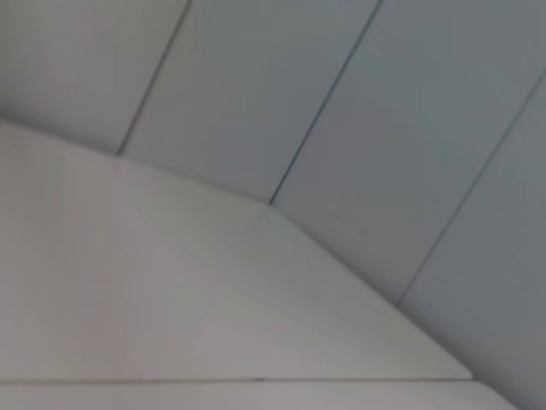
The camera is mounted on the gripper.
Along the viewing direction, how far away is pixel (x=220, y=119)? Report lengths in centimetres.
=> The depth is 102.4 cm.
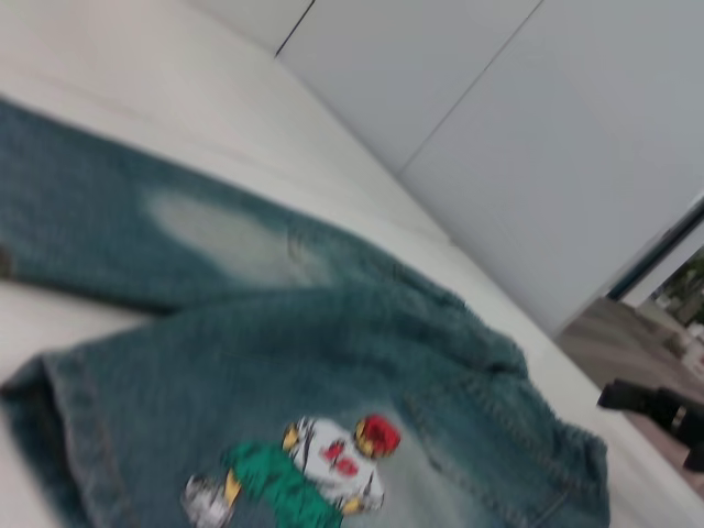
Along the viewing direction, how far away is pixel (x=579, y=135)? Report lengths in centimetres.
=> The depth is 101.3 cm.
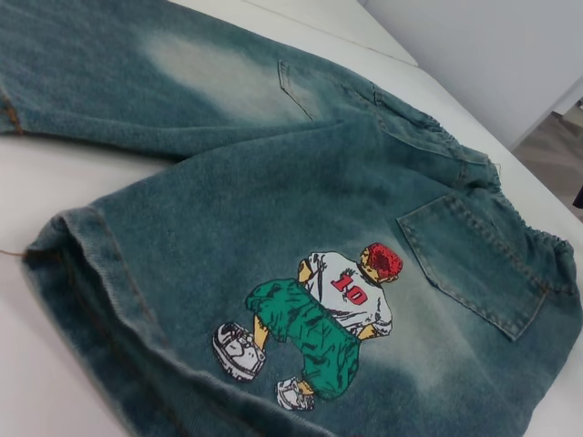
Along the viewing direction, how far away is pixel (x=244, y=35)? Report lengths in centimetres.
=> The depth is 49.3 cm.
